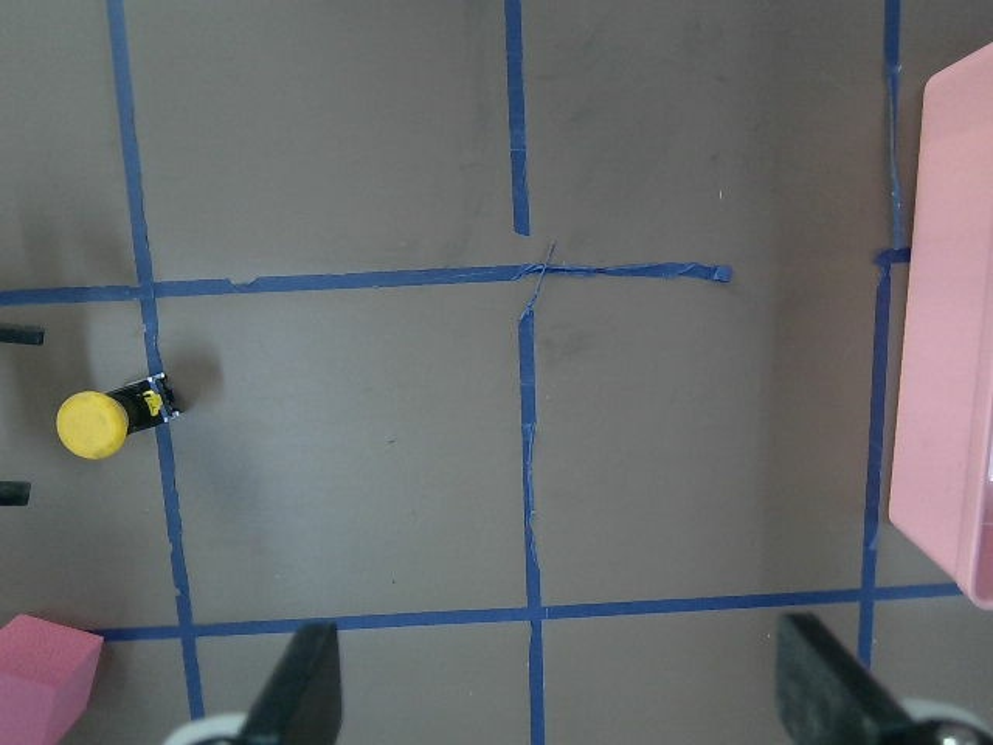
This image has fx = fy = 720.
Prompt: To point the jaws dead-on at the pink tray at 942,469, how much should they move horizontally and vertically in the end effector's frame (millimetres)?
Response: 251 right; 27 down

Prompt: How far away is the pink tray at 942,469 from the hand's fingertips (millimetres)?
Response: 371

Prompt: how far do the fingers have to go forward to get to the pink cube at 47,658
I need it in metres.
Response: 0.286

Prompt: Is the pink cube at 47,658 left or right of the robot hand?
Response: left

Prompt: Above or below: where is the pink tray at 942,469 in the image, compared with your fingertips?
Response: above

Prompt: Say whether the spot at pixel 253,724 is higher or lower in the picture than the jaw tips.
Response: lower

